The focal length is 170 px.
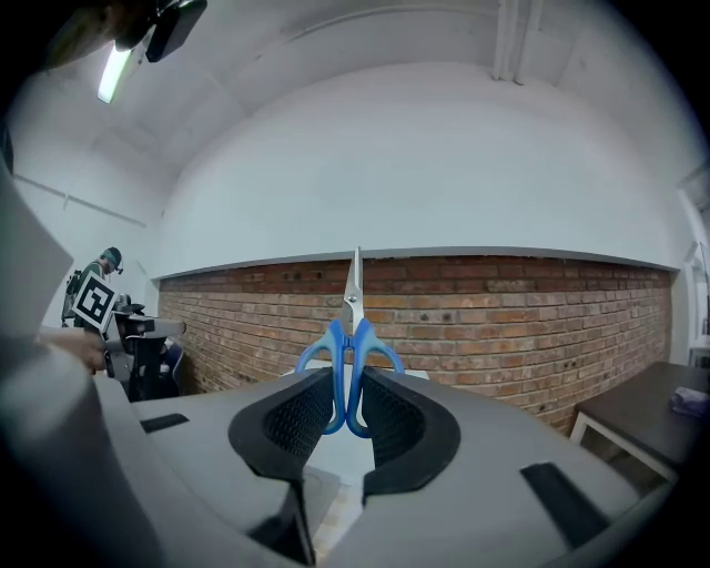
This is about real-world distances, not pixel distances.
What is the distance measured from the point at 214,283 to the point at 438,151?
1.546 metres

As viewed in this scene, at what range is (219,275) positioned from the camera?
40.33 inches

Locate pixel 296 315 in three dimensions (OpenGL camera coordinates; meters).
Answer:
(-0.259, -0.143, -0.774)

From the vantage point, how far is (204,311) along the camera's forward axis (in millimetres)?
1039

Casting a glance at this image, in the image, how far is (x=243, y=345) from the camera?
2.815 ft

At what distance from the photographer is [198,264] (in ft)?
3.053

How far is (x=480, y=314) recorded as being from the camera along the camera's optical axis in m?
0.541

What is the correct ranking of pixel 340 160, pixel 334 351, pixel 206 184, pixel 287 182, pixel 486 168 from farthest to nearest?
pixel 206 184 → pixel 287 182 → pixel 340 160 → pixel 486 168 → pixel 334 351

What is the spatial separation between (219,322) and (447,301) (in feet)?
4.390

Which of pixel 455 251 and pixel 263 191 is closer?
pixel 455 251

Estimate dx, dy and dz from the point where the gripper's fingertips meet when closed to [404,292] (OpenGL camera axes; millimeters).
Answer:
(219, 27, -537)

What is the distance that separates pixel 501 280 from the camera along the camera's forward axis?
1.736ft

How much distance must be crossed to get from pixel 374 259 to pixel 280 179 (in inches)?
26.24

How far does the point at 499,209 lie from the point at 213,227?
1.541 meters

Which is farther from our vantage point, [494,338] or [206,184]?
[206,184]

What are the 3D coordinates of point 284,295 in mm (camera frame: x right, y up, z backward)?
(-335, -49, -812)

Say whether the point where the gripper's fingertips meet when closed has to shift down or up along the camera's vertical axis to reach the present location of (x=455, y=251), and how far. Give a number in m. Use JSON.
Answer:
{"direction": "up", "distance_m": 0.174}

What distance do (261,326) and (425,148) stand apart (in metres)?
1.166

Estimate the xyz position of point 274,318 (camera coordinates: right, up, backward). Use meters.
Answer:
(-0.393, -0.171, -0.812)

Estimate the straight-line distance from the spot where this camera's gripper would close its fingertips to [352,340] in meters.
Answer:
0.020

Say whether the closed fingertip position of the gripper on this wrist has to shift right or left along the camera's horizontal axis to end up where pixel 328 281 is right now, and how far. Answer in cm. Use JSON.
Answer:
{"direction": "left", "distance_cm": 9.2}

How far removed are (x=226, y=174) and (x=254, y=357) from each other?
54.36 inches

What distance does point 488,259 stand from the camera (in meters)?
0.555

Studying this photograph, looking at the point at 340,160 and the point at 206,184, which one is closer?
the point at 340,160

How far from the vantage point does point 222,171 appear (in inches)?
41.70

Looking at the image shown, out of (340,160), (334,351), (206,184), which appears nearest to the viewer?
(334,351)

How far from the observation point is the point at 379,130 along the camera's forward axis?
631 millimetres
